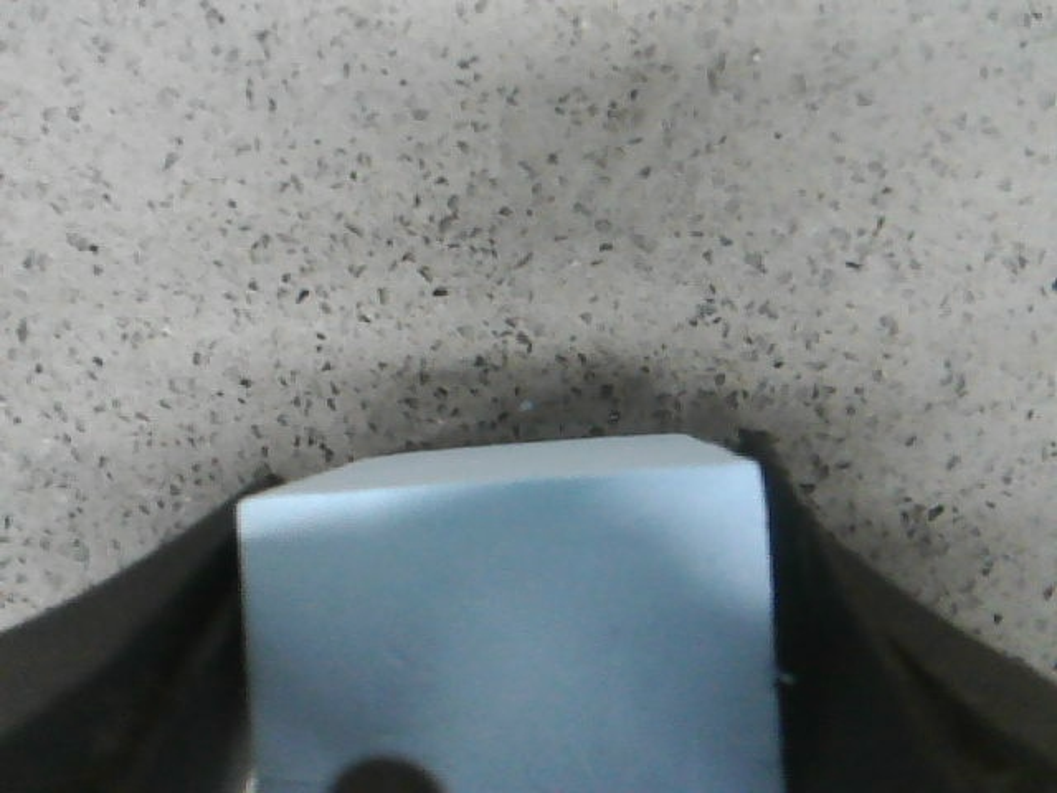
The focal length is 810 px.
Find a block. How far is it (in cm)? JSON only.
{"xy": [514, 628], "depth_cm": 8.8}
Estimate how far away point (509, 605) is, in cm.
8.8
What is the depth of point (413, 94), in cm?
15.3
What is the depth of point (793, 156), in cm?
15.0
